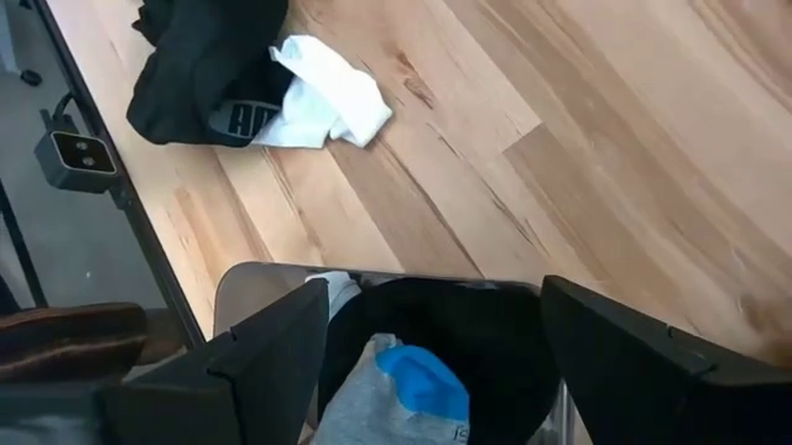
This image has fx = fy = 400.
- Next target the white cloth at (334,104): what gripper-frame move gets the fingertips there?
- Should be 6.1 cm to the left, 3.5 cm up and 20.1 cm forward.
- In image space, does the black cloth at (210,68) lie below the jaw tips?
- No.
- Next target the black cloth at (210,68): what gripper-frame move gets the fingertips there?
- Should be 14.7 cm to the left, 5.9 cm up and 20.4 cm forward.
